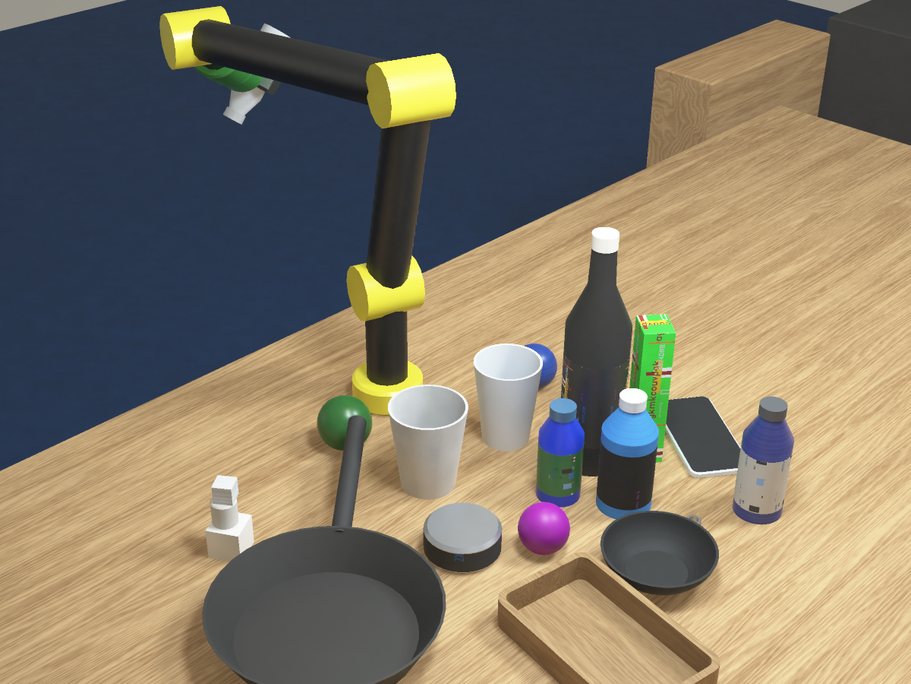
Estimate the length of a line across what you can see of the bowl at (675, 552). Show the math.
Physical span ≈ 12.2 cm
Endpoints: (602, 552), (718, 552)
Apparent span = 718 − 602 = 116 px
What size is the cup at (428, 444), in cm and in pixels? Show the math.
Physical span ≈ 13.1 cm
Endpoints: (428, 384), (428, 498)
Apparent span = 498 − 384 = 114 px
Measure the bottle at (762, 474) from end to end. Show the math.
Physical span ≈ 15.0 cm
Endpoints: (755, 523), (774, 396)
Apparent span = √((774 − 755)² + (523 − 396)²) = 128 px
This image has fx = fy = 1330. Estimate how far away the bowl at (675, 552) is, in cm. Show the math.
Distance from the camera = focal length × physical span / apparent span = 1330 × 12.2 / 116 = 139.9 cm
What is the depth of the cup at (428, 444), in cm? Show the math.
Distance from the camera = focal length × physical span / apparent span = 1330 × 13.1 / 114 = 152.8 cm
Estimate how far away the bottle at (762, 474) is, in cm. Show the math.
Distance from the camera = focal length × physical span / apparent span = 1330 × 15.0 / 128 = 155.9 cm
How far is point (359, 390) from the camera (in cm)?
166.5
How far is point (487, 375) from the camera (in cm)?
155.0
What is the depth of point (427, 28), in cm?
576.0
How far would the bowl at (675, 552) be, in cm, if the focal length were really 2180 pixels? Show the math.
Distance from the camera = focal length × physical span / apparent span = 2180 × 12.2 / 116 = 229.3 cm
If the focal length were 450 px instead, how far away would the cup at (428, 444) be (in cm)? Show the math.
Distance from the camera = focal length × physical span / apparent span = 450 × 13.1 / 114 = 51.7 cm
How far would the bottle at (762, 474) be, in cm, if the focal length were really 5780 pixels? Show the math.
Distance from the camera = focal length × physical span / apparent span = 5780 × 15.0 / 128 = 677.3 cm
